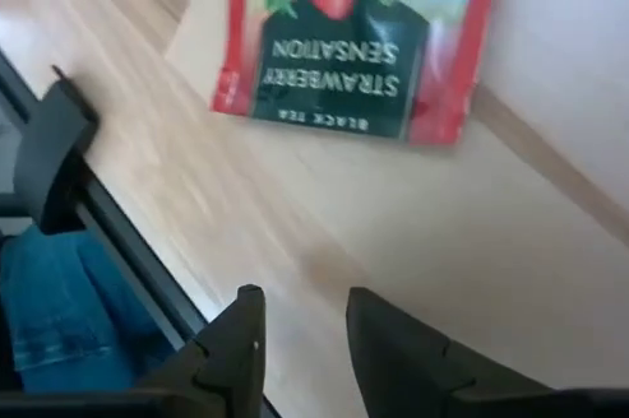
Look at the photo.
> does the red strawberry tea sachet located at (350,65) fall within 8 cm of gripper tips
Yes.
